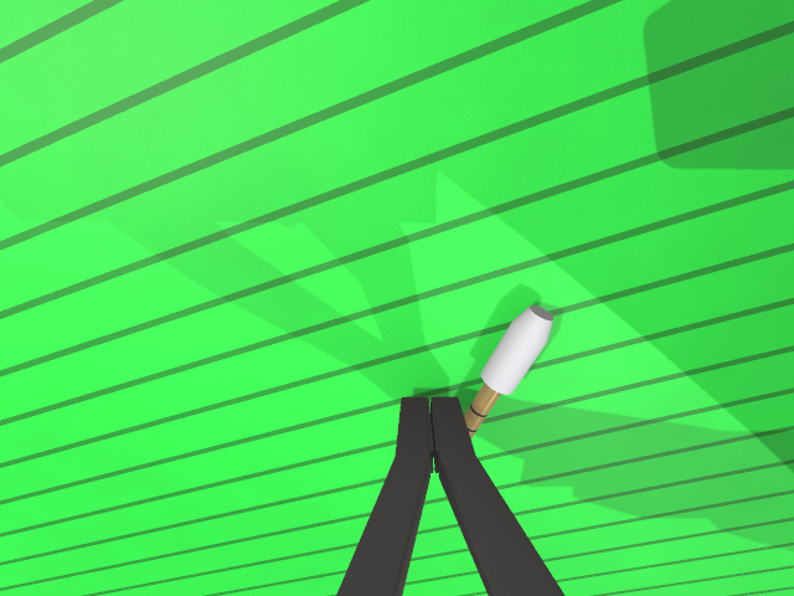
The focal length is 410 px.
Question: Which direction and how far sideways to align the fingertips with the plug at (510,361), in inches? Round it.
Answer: 1 in to the right

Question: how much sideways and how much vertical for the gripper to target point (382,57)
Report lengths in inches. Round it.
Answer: 1 in to the left; 4 in up

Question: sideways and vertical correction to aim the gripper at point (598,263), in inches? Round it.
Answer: 2 in to the right; 2 in up

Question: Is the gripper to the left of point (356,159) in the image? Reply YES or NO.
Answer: NO

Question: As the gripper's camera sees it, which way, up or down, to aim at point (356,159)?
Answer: up

